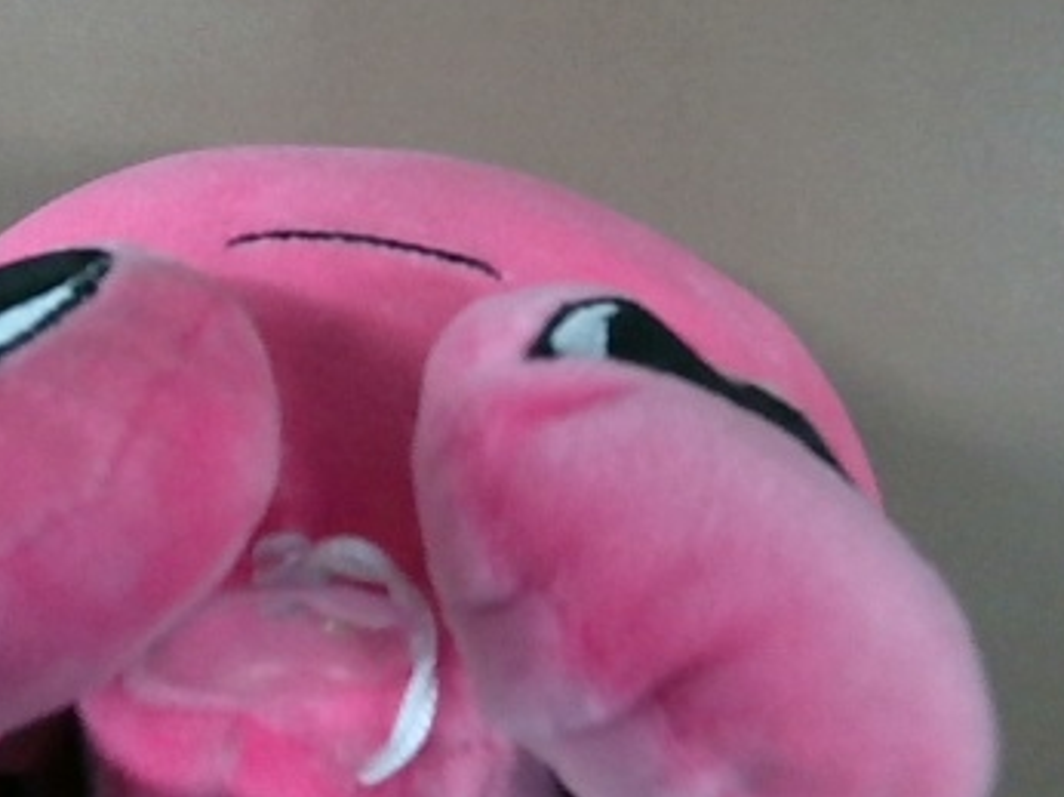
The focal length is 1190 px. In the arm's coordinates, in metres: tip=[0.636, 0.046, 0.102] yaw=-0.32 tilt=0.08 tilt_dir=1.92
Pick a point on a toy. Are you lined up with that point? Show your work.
Toy: pixel (133, 490)
Going straight down, the gripper lands at: (347, 699)
Offset right in the image: about -0.015 m
Offset up in the image: about 0.040 m
Image right, in the arm's axes = (cos(yaw), sin(yaw)) = (cos(-0.32), sin(-0.32)) = (0.949, -0.315)
Image up, in the arm's axes = (-sin(yaw), cos(yaw)) = (0.315, 0.949)
Move = offset right * image right + offset up * image up = -0.015 * (0.949, -0.315) + 0.040 * (0.315, 0.949) = (-0.002, 0.043) m
Goal = tip + move = (0.636, 0.046) + (-0.002, 0.043) = (0.634, 0.089) m
Length of the move = sqrt((-0.002)^2 + 0.043^2) = 0.043 m
Lined up (within 0.02 m)? 0.043 >= 0.02, so no
